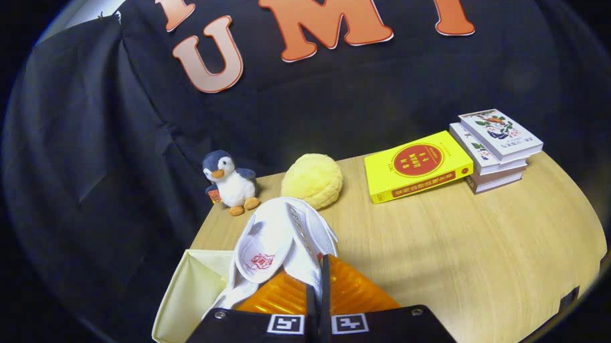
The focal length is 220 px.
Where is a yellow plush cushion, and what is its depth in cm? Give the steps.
Position in the image: (312, 183)
Opposite edges: (288, 169), (340, 189)
Size in the image = √((340 − 288)² + (189 − 169)²) = 56 px
Physical size ≈ 14.4 cm
Distance from the camera = focal length × physical size ÷ size in the image = 220 × 14.4 ÷ 56 = 56.6 cm
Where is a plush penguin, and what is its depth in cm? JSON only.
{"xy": [231, 178], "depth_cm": 63.0}
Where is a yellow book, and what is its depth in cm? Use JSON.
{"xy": [431, 162], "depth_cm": 50.7}
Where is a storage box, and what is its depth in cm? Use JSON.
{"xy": [199, 280], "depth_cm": 33.1}
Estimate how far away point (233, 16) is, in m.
0.54
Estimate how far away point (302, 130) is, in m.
0.80
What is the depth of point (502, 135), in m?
0.43
